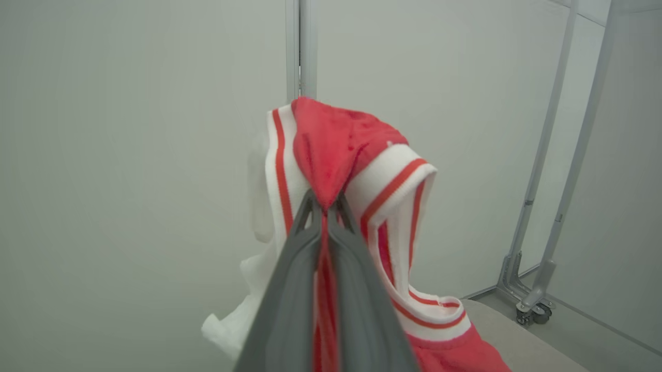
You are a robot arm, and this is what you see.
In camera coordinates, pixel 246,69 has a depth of 45 cm.
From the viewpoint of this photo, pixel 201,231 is 49 cm away.
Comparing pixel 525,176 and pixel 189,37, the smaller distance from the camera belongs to pixel 189,37.
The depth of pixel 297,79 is 48 cm.
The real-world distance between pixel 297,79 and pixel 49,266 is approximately 53 cm.
